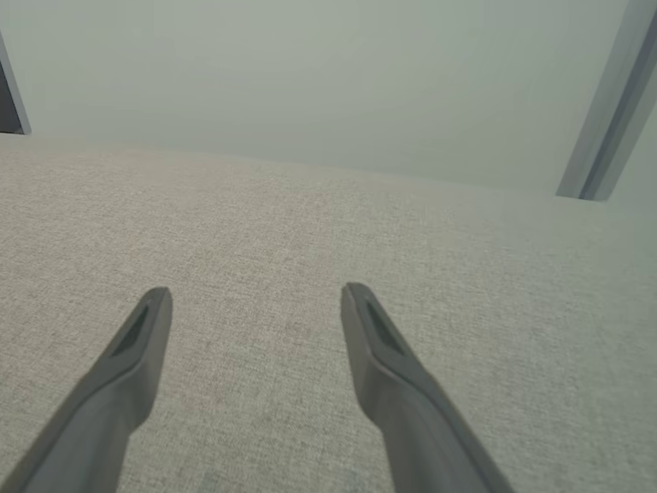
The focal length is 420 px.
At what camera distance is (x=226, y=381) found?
0.545 ft

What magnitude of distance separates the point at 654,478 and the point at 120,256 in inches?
9.96

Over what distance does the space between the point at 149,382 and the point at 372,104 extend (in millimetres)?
614

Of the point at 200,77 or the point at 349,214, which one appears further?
the point at 200,77

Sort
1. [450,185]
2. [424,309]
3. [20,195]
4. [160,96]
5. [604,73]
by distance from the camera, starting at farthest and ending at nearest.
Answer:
[160,96] → [604,73] → [450,185] → [20,195] → [424,309]

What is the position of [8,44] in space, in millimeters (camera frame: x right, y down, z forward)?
(-568, -367, 664)

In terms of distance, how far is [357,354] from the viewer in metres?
0.091

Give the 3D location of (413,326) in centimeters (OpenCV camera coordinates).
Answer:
(3.8, 3.7, 20.3)

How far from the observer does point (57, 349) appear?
168 millimetres

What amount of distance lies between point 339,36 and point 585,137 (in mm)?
355

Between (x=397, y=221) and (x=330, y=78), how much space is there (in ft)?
1.339

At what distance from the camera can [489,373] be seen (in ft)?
0.608

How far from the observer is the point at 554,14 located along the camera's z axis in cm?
55.4

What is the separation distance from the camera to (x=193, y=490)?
13.1 centimetres

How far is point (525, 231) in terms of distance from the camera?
29.9 centimetres

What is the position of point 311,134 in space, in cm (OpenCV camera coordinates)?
(-2.9, -17.7, 67.6)

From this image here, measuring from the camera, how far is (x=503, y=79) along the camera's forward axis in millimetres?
597

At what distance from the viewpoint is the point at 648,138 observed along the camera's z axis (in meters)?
0.616

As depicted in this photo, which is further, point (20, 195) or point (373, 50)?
point (373, 50)

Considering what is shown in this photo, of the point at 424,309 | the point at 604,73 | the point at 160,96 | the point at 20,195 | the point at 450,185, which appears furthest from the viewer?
the point at 160,96

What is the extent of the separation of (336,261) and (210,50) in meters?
0.531

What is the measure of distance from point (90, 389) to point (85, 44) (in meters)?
0.778

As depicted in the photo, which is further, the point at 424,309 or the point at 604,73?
the point at 604,73
